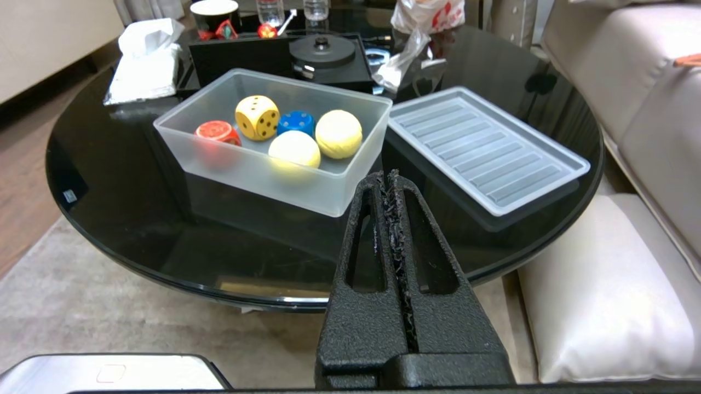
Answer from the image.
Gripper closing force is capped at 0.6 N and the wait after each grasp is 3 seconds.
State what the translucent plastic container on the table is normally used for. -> It is normally used for storing or holding small items.
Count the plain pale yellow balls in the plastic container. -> Two balls.
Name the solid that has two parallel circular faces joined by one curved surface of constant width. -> A cylinder.
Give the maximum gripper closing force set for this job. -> 0.6 N
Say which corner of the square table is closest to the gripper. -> None; the table is round.
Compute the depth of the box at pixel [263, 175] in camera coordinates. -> Looks like 41.0 centimeters.
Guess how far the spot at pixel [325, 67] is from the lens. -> 69.5 centimeters.
